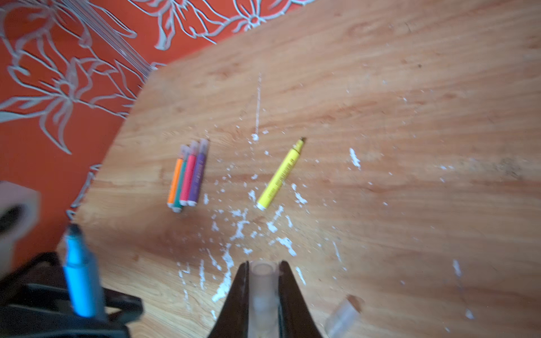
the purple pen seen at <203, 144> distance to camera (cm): 40.6
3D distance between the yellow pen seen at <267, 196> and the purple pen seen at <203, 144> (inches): 8.0
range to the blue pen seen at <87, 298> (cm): 13.0
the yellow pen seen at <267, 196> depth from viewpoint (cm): 27.9
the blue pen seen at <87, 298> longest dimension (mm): 65
